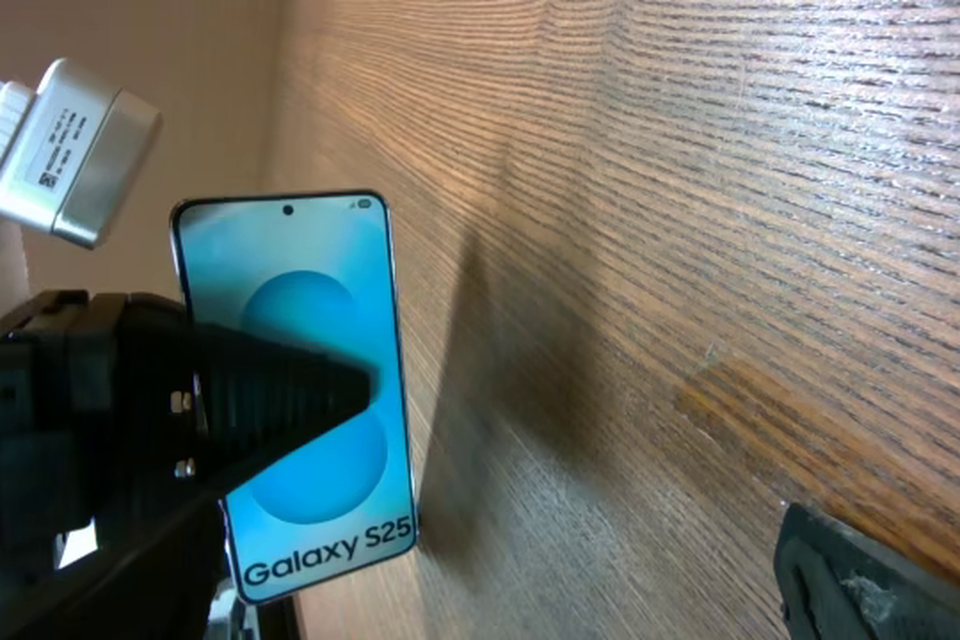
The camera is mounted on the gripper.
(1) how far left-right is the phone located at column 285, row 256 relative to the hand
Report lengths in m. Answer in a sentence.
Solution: Taken left-right from the claw, the phone located at column 285, row 256 is located 0.071m to the left.
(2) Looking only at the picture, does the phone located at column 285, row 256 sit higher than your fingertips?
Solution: Yes.
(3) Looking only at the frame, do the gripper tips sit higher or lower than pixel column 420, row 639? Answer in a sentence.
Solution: In the frame, the gripper tips appear higher than pixel column 420, row 639.
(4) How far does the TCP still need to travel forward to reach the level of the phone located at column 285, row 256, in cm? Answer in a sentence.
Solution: Along where the gripper points, the separation between its tips and the phone located at column 285, row 256 is 10.6cm.
